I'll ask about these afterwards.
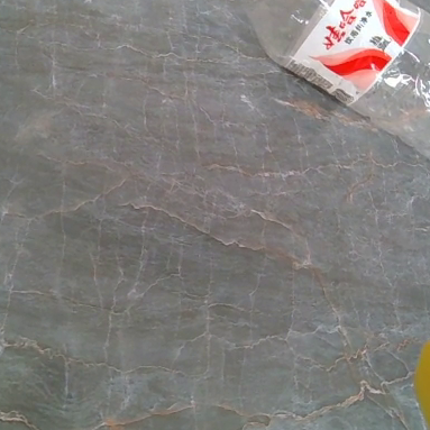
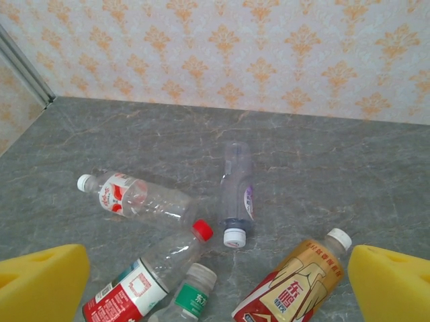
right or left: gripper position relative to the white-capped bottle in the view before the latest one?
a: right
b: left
b
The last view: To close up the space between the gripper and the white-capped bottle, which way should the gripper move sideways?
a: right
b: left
b
